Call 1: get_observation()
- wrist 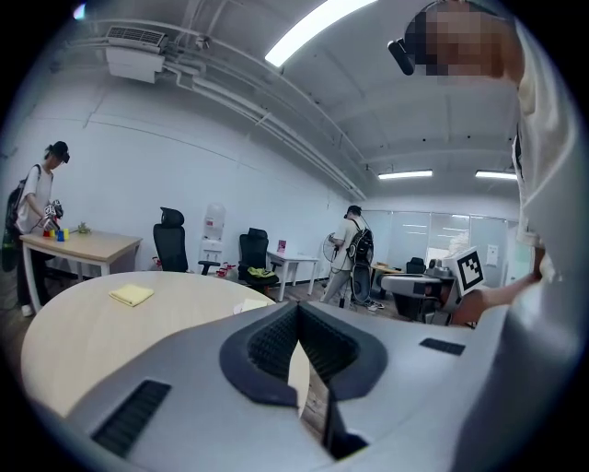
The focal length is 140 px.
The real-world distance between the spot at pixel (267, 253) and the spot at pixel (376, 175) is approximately 3.16 meters.
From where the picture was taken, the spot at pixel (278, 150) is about 2.46 meters away.
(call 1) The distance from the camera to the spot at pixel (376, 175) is 3.03 meters.
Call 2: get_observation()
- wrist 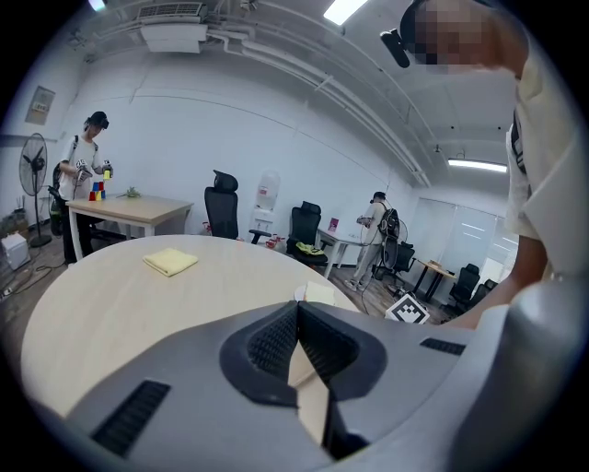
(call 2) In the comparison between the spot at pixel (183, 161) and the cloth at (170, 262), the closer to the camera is the cloth at (170, 262).
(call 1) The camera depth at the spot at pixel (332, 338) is 0.07 meters.
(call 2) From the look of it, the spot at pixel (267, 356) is 0.07 meters from the camera.
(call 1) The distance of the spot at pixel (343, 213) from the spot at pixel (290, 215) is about 2.15 meters.
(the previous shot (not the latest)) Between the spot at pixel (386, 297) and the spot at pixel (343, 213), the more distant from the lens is the spot at pixel (343, 213).
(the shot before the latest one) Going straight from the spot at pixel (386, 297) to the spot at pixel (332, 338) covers 3.87 meters.
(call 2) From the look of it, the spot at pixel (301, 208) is 2.02 meters from the camera.
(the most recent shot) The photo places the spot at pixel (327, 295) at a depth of 0.45 meters.
